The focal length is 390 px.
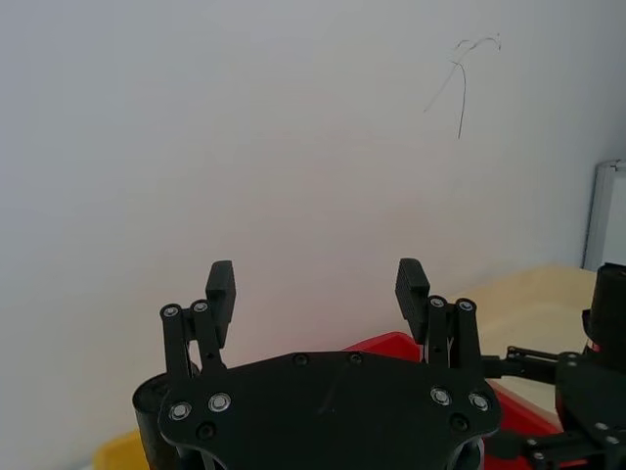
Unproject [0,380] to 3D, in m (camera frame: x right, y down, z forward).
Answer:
(-0.309, 0.139, 0.377)

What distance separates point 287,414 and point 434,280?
588 millimetres

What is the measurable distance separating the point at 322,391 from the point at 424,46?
1.812 ft

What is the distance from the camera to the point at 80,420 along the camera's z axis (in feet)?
1.382

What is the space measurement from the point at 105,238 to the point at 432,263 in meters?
0.478

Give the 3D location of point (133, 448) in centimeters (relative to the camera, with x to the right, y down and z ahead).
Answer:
(-16.9, 19.6, 35.8)

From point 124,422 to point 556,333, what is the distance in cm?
61.9

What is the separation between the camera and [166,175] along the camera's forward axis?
408 millimetres

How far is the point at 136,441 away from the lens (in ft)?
1.177

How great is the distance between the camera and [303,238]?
1.663 feet

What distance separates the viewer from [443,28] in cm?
54.2

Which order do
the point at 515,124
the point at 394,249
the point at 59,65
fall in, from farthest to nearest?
1. the point at 515,124
2. the point at 394,249
3. the point at 59,65

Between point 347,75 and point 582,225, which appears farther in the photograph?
point 582,225

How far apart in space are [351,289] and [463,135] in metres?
0.300

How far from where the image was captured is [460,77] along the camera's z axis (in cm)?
57.7

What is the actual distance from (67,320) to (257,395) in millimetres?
378

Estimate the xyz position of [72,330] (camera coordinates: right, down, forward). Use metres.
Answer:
(-0.250, 0.095, 0.398)

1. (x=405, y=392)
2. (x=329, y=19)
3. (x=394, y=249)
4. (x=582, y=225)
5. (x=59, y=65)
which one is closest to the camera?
(x=405, y=392)

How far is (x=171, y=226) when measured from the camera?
1.386 ft

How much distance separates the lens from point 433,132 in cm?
57.6

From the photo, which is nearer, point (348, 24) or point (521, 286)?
point (348, 24)

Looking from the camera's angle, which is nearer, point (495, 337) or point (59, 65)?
point (59, 65)

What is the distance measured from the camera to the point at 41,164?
1.161 feet
